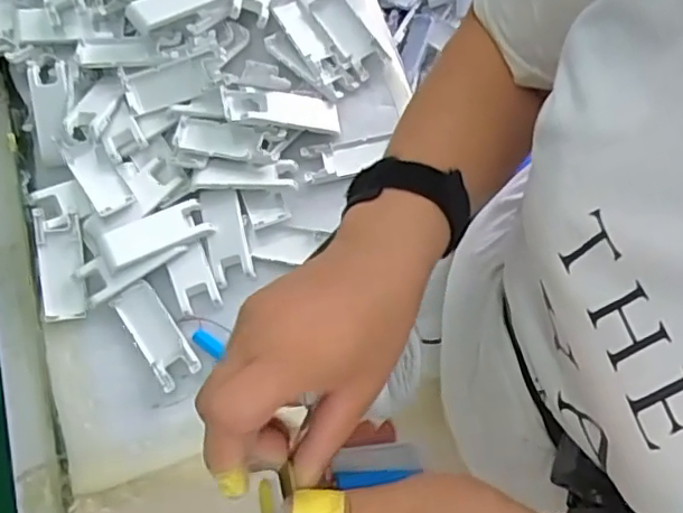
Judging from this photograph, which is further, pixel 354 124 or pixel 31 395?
pixel 354 124

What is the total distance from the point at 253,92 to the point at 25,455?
396 millimetres

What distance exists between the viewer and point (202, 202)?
2.074 ft

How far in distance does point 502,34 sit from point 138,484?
1.545 feet

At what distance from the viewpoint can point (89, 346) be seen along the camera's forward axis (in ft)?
1.976

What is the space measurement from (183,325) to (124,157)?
0.586 ft

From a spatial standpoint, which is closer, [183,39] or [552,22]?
[552,22]

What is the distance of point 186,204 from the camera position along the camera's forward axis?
626mm

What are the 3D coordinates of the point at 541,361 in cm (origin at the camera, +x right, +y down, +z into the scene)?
(10.5, 5.5, 34.1)

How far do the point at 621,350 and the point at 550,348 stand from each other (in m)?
0.066

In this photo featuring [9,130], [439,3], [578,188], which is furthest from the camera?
[439,3]

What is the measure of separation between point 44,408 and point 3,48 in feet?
1.173

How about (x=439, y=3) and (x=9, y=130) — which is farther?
(x=439, y=3)

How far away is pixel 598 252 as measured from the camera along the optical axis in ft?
0.837

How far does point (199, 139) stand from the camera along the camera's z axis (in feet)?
2.091

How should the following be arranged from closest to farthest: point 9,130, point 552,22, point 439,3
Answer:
point 552,22, point 9,130, point 439,3

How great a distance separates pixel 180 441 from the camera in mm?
579

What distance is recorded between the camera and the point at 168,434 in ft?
1.902

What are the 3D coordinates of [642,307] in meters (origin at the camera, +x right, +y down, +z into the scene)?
(0.113, 0.019, 0.243)

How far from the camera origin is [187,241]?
619 mm

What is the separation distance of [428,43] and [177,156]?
0.449 metres

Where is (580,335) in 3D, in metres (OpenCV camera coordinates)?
(0.098, 0.032, 0.266)

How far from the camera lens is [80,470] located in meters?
0.569
